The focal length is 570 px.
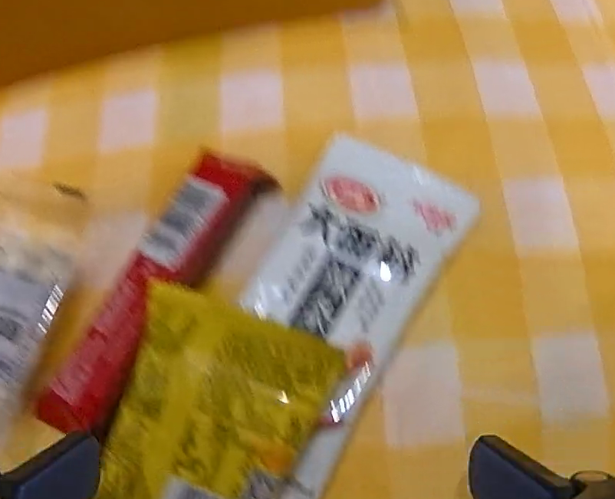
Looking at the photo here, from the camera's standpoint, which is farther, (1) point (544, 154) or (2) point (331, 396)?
(1) point (544, 154)

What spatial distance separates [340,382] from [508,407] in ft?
0.196

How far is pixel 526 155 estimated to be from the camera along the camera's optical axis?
22.3 cm

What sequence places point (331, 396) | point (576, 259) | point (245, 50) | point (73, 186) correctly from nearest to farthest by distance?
1. point (331, 396)
2. point (576, 259)
3. point (73, 186)
4. point (245, 50)

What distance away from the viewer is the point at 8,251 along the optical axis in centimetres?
20.6

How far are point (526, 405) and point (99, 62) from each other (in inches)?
9.54

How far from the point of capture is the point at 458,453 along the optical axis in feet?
0.584

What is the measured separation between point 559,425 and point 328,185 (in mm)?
120

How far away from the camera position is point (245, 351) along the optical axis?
0.568ft

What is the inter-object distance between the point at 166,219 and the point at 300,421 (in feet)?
0.291

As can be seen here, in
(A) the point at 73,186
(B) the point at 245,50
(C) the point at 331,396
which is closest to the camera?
(C) the point at 331,396

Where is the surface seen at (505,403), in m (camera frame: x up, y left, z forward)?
(-0.051, -0.068, 0.184)

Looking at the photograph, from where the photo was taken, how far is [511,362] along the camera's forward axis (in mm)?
189

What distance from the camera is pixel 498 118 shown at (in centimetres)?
23.1

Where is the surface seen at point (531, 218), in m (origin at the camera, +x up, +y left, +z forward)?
(0.013, -0.087, 0.212)

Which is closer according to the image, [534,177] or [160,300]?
[160,300]

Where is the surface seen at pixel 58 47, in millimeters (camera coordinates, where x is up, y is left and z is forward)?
(99, 117, 246)

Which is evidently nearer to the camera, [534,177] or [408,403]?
[408,403]

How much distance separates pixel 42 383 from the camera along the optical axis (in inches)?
7.68

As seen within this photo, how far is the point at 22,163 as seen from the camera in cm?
23.9

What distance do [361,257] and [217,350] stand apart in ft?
0.196

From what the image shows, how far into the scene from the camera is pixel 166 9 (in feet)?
0.787

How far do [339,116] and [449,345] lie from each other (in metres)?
0.104
